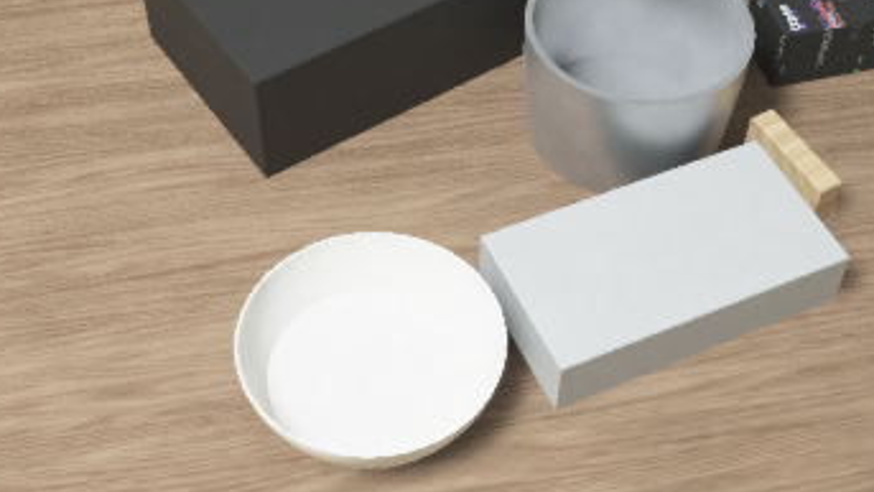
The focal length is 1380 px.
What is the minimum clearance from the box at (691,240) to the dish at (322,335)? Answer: 0.8 centimeters
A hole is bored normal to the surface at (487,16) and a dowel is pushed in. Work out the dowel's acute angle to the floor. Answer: 0°
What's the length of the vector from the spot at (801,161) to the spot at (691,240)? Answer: 8.6 centimeters
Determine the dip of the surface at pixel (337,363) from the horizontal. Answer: 0°
